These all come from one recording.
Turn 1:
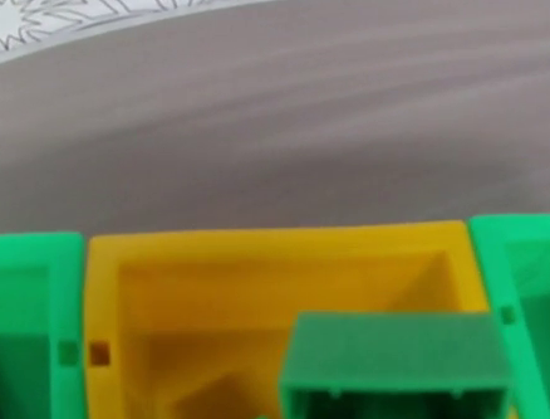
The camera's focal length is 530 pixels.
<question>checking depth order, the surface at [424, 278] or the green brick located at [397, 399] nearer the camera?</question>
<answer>the green brick located at [397, 399]</answer>
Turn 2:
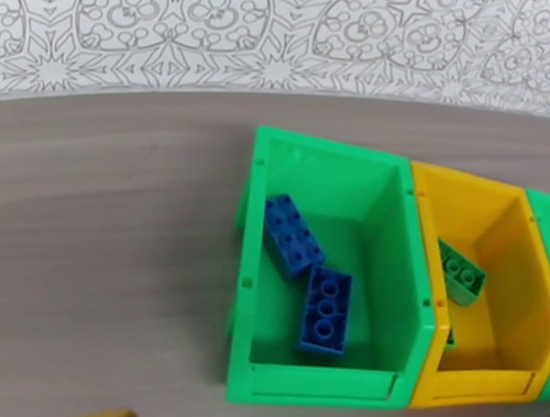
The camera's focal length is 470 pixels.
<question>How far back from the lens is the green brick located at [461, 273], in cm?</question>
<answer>36.1 cm</answer>
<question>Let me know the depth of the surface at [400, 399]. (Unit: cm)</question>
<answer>27.4 cm</answer>
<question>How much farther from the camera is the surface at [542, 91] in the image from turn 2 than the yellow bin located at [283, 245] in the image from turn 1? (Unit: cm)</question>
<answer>45.1 cm</answer>
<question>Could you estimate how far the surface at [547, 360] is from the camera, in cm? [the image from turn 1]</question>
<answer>22.3 cm</answer>
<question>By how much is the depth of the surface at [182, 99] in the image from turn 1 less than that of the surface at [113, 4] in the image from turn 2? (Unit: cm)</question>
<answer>10.6 cm</answer>
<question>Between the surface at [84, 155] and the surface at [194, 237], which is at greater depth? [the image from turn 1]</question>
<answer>the surface at [84, 155]</answer>
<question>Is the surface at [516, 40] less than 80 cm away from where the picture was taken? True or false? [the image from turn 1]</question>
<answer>true</answer>
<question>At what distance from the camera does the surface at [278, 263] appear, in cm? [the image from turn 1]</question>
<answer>15.4 cm</answer>
